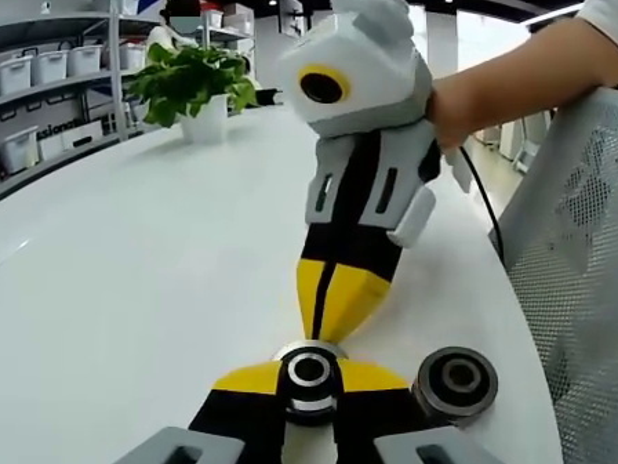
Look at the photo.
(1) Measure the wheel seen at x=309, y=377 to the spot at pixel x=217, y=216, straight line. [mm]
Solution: 238 mm
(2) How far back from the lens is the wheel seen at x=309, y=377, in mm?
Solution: 123 mm
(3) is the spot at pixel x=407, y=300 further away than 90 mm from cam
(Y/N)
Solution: Y
